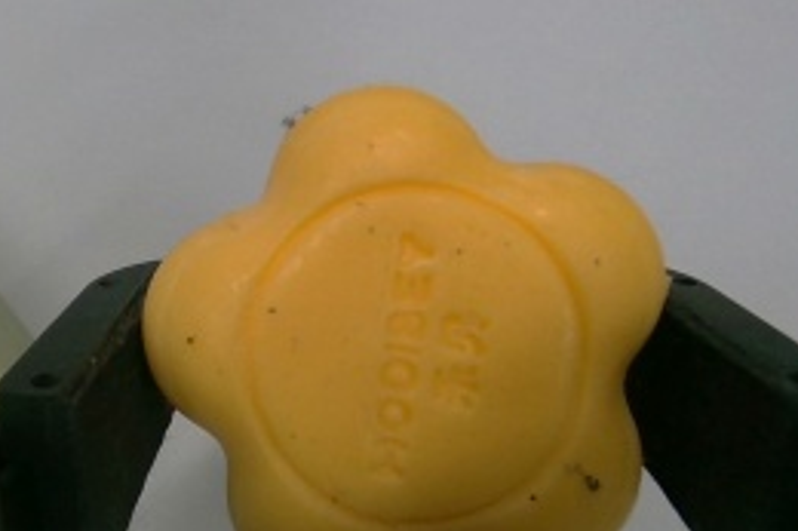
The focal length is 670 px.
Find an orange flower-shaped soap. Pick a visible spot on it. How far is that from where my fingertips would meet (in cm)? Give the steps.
Where the fingertips would meet: pixel (373, 311), depth ≈ 11.4 cm
Orange flower-shaped soap: pixel (400, 320), depth ≈ 6.8 cm
Ahead = object depth − fingertip depth = 6.8 − 11.4 = -4.6 cm
Right of the fingertips ≈ -0.1 cm
Down from the fingertips ≈ -0.2 cm
Distance = √(ahead² + right² + down²) = √((-4.6)² + (-0.1)² + (-0.2)²) = 4.6 cm
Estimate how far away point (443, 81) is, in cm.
18.0
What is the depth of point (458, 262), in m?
0.067
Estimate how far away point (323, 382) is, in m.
0.069
